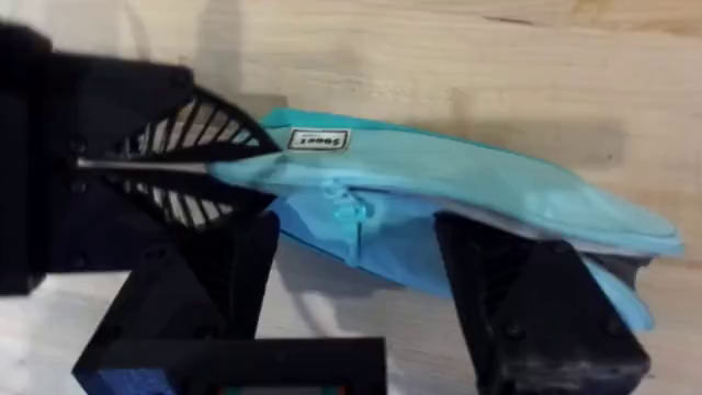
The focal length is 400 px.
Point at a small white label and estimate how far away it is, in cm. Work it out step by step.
Location: (308, 138)
Edge pixels: (291, 138), (348, 141)
Span in the image = √((348 - 291)² + (141 - 138)²) = 57 px
True span ≈ 3.2 cm
Distance from the camera = focal length · true span / span in the image = 400 · 3.2 / 57 = 22.5 cm
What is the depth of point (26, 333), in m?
0.309
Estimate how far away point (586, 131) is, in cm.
24.6
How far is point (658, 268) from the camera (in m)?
0.244
